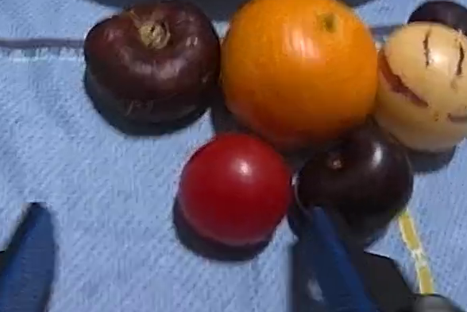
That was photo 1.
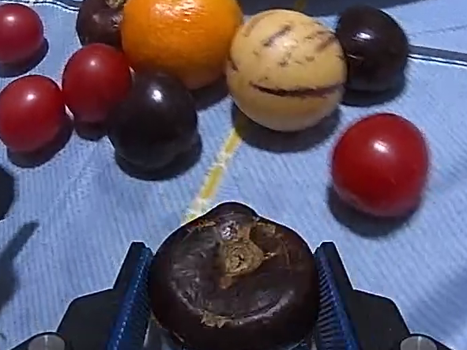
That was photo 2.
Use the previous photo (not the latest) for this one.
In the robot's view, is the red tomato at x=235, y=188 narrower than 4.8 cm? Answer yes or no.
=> Yes.
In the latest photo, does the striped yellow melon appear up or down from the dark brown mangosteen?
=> Up.
